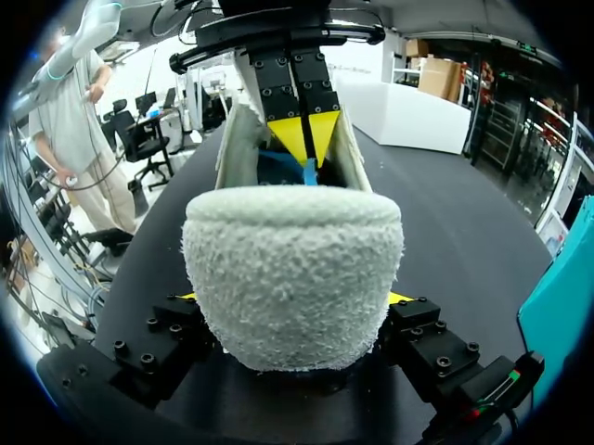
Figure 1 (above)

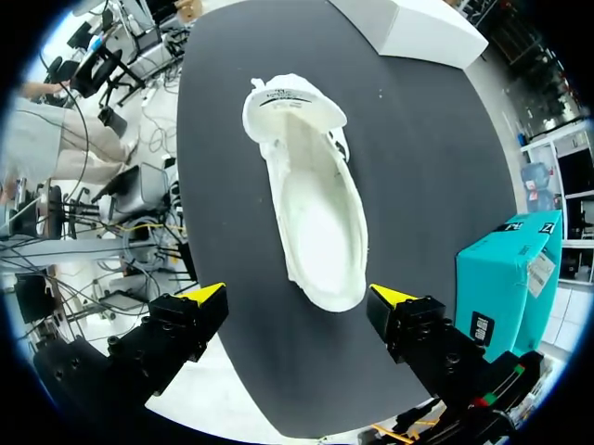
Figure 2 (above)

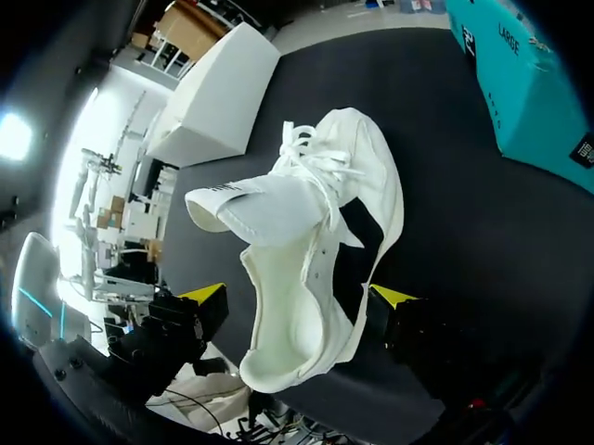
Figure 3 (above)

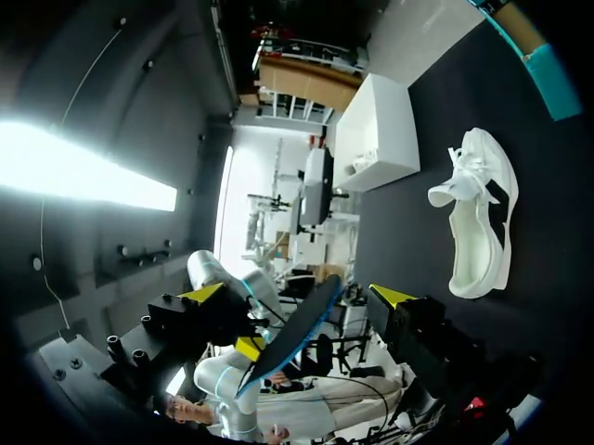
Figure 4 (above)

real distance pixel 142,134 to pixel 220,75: 238 cm.
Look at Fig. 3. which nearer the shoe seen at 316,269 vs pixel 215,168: The shoe seen at 316,269.
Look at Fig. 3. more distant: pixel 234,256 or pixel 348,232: Pixel 234,256.
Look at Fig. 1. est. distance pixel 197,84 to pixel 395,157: 216 cm.
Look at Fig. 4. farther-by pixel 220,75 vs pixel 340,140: 249 cm.
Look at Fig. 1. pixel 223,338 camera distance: 6 cm.
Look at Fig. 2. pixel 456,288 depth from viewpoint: 25 cm.
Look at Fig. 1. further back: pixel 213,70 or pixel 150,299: Pixel 213,70.
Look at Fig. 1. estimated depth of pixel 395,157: 34 cm.
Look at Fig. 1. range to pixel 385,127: 36 cm.
